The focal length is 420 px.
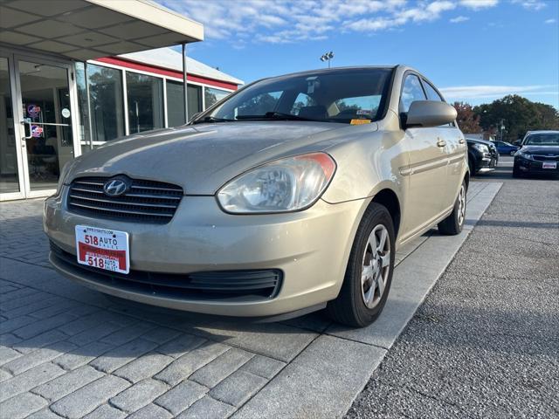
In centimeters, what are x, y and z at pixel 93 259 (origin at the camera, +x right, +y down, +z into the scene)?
(-92, 25, 210)

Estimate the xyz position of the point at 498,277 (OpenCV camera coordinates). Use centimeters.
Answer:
(174, 54, 338)

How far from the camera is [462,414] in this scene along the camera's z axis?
1677 millimetres

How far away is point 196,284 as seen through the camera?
1885 millimetres

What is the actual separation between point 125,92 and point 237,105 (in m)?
7.38

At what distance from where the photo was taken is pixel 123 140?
2705 millimetres

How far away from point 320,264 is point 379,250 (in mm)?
696

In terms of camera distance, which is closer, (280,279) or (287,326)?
(280,279)

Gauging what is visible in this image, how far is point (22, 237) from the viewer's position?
15.2 feet

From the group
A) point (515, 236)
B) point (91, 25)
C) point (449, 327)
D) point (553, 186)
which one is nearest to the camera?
point (449, 327)

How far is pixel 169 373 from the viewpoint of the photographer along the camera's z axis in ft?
6.41

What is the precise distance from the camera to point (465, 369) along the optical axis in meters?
1.99

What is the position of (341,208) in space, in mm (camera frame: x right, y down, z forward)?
(297, -6, 2016)

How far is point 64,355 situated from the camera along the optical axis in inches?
83.6

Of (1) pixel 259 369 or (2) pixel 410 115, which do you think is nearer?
(1) pixel 259 369

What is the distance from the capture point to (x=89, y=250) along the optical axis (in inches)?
83.6

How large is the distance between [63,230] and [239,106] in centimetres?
168

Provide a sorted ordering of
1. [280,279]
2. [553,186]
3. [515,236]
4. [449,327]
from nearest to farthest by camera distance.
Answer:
[280,279]
[449,327]
[515,236]
[553,186]

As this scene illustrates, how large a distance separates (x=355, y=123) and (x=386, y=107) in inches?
13.0

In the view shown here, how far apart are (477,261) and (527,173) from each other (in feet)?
33.8

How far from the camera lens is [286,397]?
1.77m

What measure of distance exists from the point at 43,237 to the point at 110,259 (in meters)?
3.18

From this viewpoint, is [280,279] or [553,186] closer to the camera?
[280,279]
